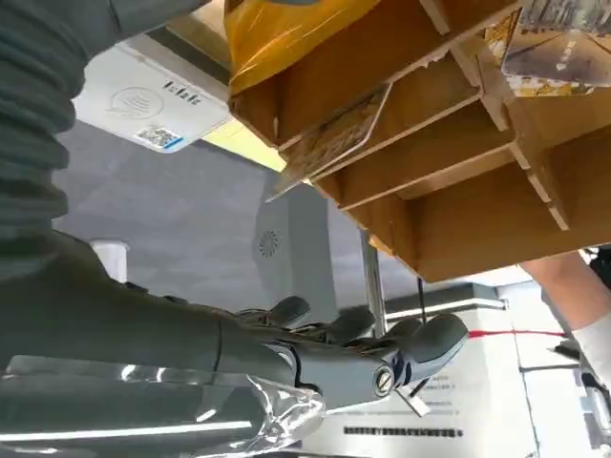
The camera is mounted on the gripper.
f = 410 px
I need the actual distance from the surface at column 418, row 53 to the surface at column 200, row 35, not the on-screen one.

My estimate is 14.2 centimeters.

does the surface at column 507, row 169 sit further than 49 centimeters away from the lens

No

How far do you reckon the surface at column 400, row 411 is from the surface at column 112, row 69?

Somewhere around 593.1 centimeters.

